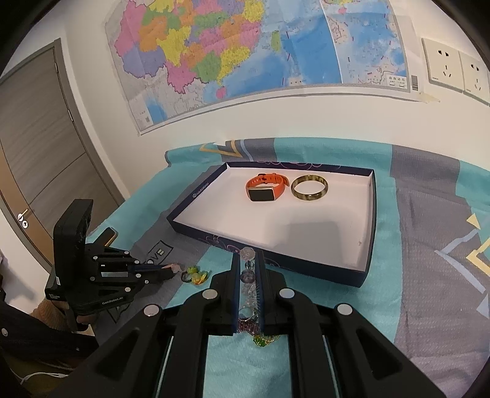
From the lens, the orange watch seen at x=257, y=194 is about 299 mm away.
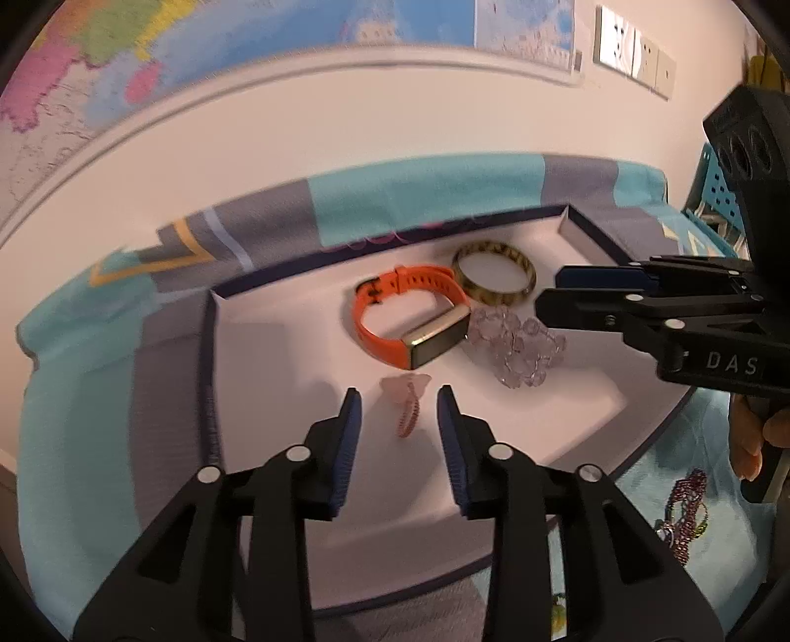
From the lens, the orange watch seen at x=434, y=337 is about 151 mm away.
